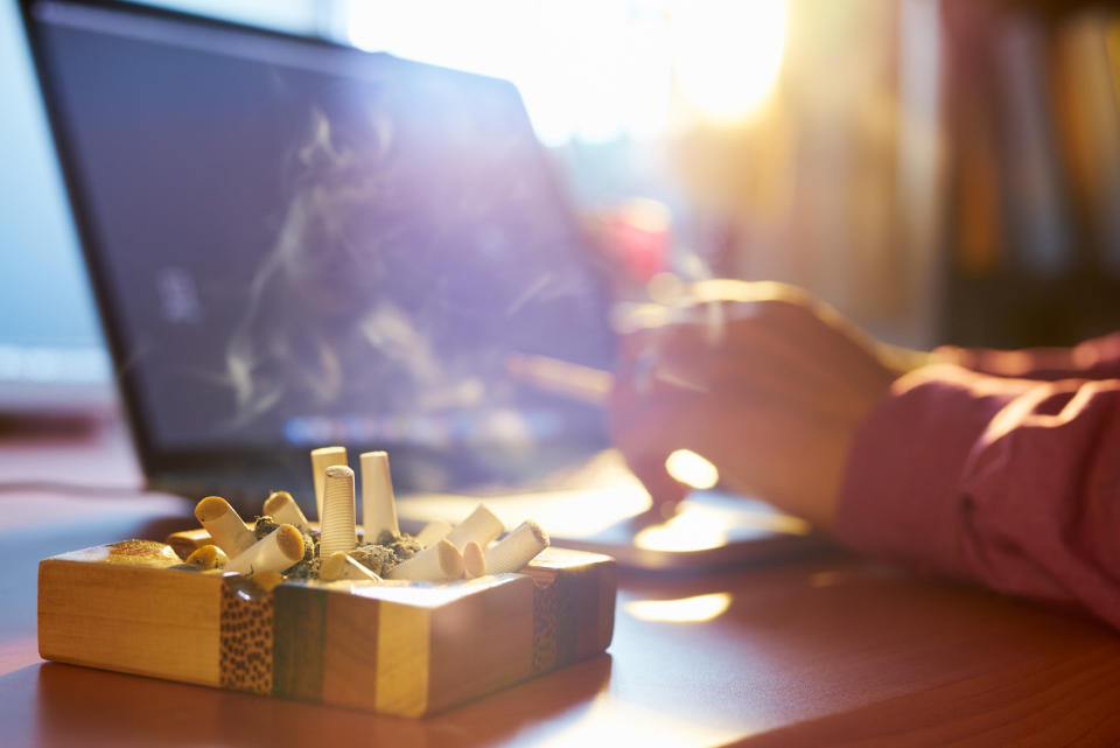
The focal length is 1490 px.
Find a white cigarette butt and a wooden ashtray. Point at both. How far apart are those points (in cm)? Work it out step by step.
White cigarette butt: at (337, 511), depth ~ 34.9 cm
Wooden ashtray: at (323, 629), depth ~ 32.0 cm
Offset across the image ~ 2.3 cm
Depth offset = 34.9 - 32.0 = 2.9 cm
Distance = sqrt(offset across the image**2 + depth offset**2) = sqrt(2.3**2 + 2.9**2) = 3.7 cm
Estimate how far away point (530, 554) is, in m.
0.35
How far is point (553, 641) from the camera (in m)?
0.35
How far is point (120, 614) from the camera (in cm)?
33.8
